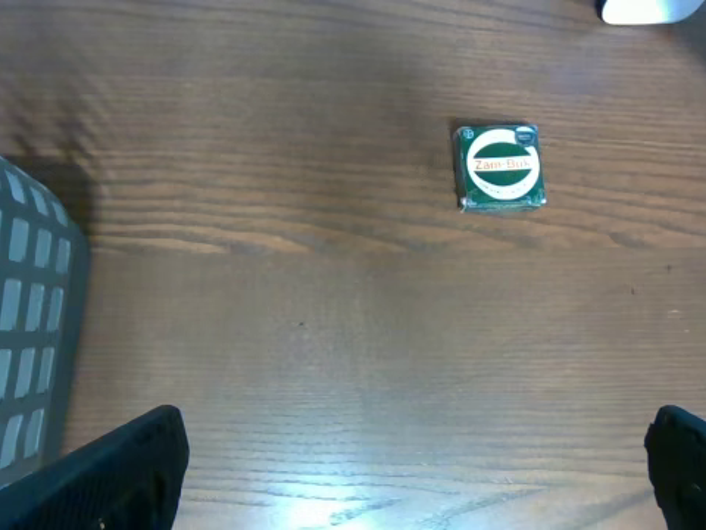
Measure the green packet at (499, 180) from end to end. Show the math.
Actual size ≈ 6.7 cm
Edge pixels: (496, 126), (502, 211)
Apparent size = √((502 − 496)² + (211 − 126)²) = 85 px
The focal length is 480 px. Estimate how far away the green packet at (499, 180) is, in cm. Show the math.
Depth = focal length × actual size ÷ apparent size = 480 × 6.7 ÷ 85 = 37.8 cm
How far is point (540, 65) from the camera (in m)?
0.407
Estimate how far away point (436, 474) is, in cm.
34.7
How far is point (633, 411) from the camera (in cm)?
36.7
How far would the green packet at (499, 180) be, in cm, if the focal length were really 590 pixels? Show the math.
Depth = focal length × actual size ÷ apparent size = 590 × 6.7 ÷ 85 = 46.5 cm
